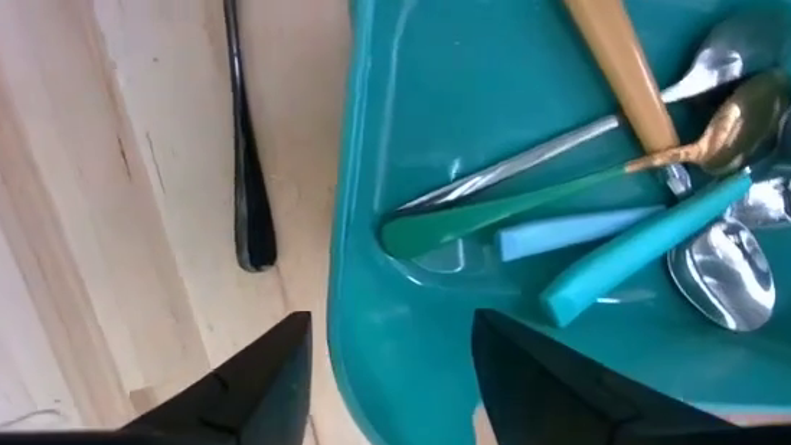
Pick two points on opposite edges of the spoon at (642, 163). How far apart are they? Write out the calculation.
Real size: about 17.4 cm
Edge pixels: (399, 259), (784, 108)
Size in the image = sqrt((784 - 399)^2 + (259 - 108)^2) = 414 px
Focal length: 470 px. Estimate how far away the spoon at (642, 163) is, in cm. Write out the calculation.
Depth = focal length * real size / size in the image = 470 * 17.4 / 414 = 19.8 cm
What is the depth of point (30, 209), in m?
0.208
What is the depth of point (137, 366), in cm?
23.0
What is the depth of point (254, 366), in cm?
7.6
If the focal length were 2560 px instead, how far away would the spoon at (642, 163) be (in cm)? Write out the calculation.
Depth = focal length * real size / size in the image = 2560 * 17.4 / 414 = 107.6 cm
